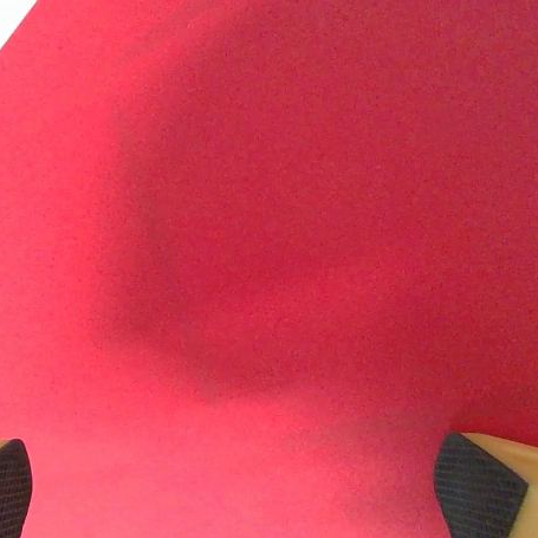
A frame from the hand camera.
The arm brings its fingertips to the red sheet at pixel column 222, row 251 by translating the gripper 0.3cm left, 3.2cm up and 3.3cm forward.
